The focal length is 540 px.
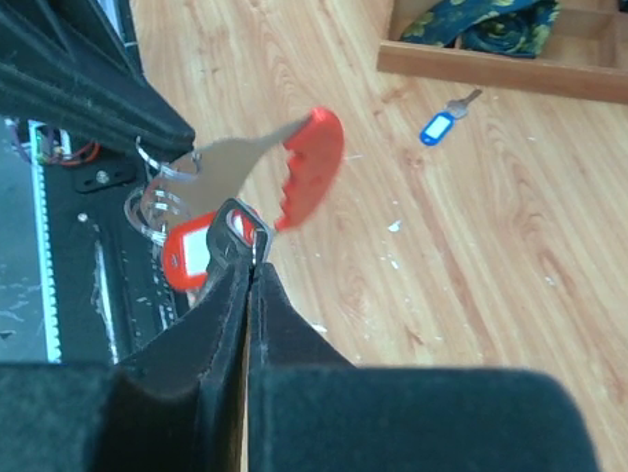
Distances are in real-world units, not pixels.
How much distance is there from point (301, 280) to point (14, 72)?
0.43 meters

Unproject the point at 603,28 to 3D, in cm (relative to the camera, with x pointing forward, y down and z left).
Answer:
(63.6, -24.4, -34.0)

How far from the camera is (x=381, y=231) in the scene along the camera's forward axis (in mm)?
569

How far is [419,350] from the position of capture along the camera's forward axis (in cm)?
52.3

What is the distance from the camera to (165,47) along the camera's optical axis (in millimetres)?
668

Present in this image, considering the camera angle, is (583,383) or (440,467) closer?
(440,467)

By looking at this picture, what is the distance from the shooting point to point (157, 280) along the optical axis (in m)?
0.55

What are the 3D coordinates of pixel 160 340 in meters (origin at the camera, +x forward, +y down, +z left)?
(0.089, 0.018, 0.026)

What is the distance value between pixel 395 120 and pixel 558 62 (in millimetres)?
210

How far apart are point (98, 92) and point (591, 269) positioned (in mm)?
537

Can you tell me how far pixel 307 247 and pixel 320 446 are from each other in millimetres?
532

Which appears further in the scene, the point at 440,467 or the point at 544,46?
the point at 544,46

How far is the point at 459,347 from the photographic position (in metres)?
0.52

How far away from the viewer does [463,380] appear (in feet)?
0.11

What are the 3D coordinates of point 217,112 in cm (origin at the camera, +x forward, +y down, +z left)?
(62.9, -14.9, 11.6)

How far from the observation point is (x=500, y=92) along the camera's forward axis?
0.64m

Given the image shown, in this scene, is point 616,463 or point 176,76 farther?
point 176,76

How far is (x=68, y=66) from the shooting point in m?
0.14

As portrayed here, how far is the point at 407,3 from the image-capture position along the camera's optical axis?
25.50 inches

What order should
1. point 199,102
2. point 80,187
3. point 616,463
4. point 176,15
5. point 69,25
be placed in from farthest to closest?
point 176,15 → point 199,102 → point 80,187 → point 616,463 → point 69,25

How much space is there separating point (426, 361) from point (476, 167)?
0.725ft

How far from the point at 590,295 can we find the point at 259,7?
518mm

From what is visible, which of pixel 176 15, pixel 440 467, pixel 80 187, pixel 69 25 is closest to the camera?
pixel 440 467
